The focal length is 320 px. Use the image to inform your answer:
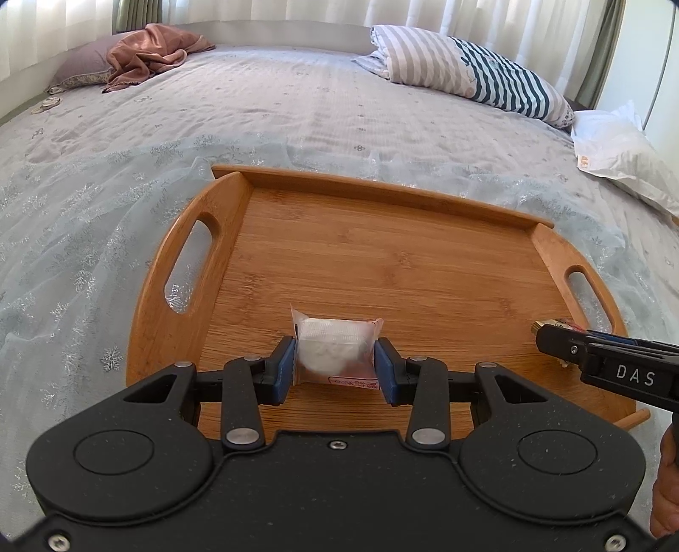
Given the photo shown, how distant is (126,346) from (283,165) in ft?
0.80

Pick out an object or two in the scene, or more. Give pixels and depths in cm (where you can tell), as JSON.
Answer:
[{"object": "grey bedspread", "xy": [296, 114], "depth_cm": 46.4}, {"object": "bamboo tray", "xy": [382, 251], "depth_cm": 24.7}, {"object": "clear-wrapped white snack", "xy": [335, 344]}]

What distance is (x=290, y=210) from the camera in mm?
264

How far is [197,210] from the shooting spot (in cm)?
20.3

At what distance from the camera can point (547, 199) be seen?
0.34 metres

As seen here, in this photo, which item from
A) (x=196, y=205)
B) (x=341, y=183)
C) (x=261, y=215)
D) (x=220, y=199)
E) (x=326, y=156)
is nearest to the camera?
(x=196, y=205)

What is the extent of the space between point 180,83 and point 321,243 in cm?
66.3

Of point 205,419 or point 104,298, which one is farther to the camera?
point 104,298

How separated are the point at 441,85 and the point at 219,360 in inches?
40.75

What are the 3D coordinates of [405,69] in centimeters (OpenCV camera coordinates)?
(20.8, -61.1, 82.6)

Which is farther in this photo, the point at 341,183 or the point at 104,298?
the point at 341,183

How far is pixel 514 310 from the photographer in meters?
0.23

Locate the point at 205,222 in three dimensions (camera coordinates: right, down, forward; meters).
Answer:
(-0.098, -0.033, 0.218)

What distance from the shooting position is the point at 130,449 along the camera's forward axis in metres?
0.05

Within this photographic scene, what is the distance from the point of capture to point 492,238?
0.948 ft

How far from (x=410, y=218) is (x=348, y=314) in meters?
0.13

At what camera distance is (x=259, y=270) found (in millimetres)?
213

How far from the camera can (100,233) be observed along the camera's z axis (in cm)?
20.3
